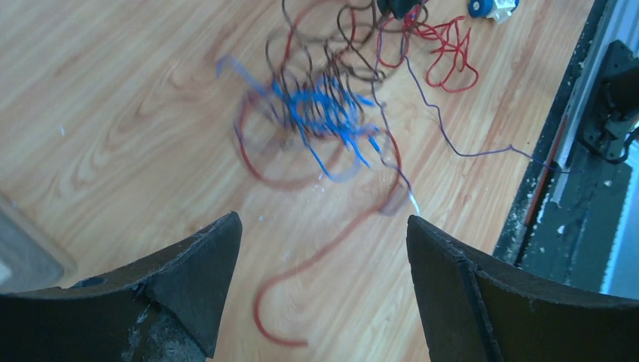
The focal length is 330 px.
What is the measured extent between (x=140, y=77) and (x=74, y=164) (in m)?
0.091

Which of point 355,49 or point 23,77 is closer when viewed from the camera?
point 23,77

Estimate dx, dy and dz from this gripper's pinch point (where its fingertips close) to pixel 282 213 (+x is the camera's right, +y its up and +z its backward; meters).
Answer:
(-0.039, -0.009, -0.154)

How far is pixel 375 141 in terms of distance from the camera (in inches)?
13.61

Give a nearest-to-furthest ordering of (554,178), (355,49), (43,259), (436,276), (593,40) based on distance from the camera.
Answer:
(436,276), (43,259), (355,49), (554,178), (593,40)

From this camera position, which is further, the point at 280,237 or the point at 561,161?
the point at 561,161

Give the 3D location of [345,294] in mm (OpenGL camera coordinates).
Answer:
(19, -104, -307)

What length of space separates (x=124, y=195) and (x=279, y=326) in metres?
0.171

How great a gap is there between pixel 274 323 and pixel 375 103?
0.792 feet

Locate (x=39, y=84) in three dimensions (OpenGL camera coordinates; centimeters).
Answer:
(-23.2, 8.1, -26.2)

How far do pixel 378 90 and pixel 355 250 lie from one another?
0.573 ft

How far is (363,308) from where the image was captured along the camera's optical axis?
310mm

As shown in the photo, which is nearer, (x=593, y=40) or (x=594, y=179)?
(x=594, y=179)

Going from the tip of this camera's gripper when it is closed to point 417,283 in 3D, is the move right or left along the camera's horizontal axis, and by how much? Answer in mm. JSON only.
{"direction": "right", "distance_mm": 39}

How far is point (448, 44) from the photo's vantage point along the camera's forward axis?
1.313 ft

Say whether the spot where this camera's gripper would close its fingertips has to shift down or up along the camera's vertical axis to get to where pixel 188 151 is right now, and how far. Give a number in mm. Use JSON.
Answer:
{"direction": "up", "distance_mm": 46}

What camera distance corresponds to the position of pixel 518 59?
43.4 centimetres

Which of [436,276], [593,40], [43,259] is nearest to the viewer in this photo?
[436,276]

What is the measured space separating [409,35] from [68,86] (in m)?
0.348

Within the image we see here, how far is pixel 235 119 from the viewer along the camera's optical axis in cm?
30.5

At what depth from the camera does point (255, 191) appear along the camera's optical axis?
29.9cm

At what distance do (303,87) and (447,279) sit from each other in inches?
10.65

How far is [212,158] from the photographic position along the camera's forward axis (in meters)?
0.293

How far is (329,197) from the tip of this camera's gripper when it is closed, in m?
0.170

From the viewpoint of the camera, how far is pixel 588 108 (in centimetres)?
44.7

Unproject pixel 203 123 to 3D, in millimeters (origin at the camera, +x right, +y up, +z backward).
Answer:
(-111, 55, -296)

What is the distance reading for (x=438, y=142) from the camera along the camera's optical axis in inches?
14.57
